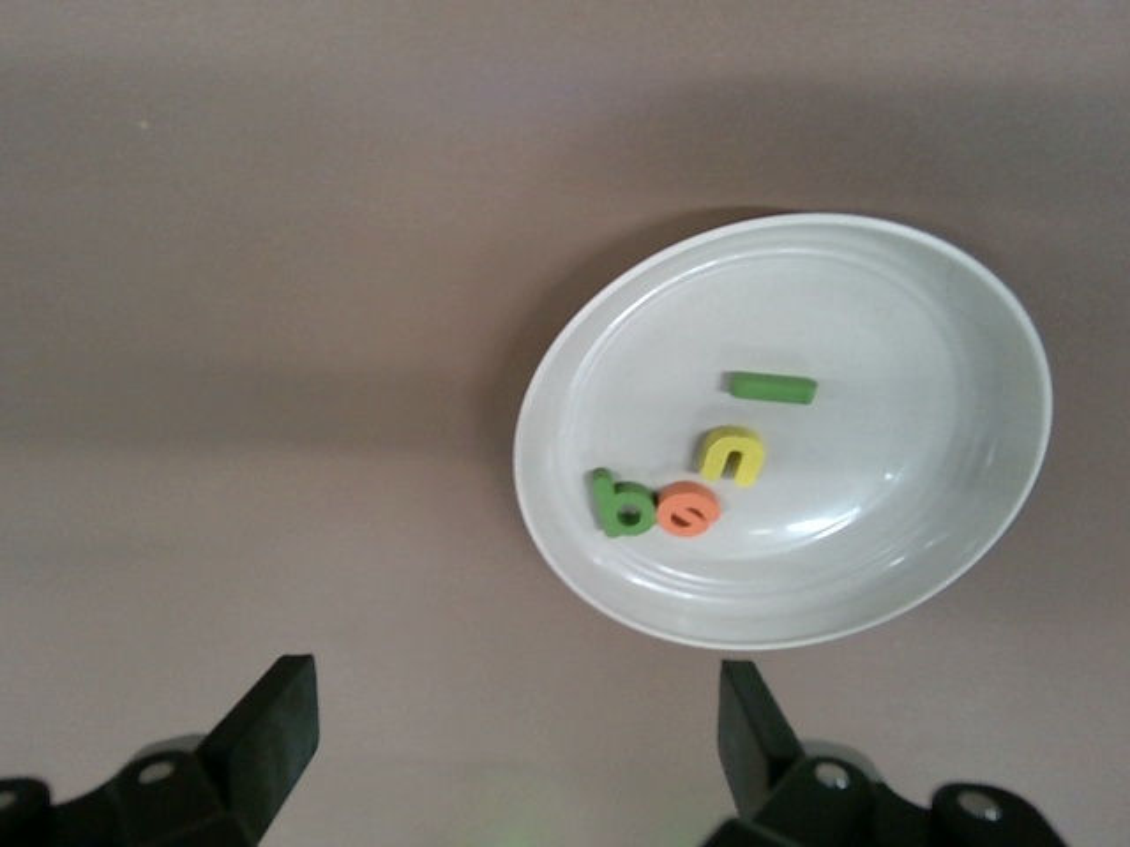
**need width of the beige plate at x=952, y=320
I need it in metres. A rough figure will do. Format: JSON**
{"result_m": 0.19}

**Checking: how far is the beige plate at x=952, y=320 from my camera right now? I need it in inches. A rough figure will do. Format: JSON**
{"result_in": 9}

